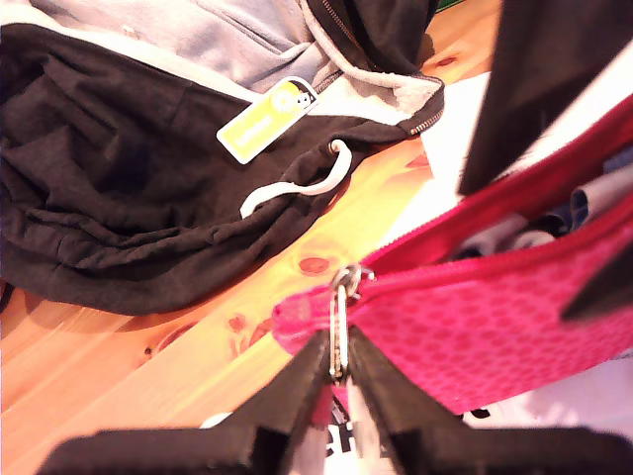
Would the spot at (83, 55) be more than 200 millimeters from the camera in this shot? Yep.
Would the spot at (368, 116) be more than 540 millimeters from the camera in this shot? Nope.
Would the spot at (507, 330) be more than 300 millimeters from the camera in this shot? Nope.
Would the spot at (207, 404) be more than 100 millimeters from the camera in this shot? Yep.
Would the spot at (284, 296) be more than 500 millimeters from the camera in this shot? Nope.
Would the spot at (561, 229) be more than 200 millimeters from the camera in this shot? Nope.
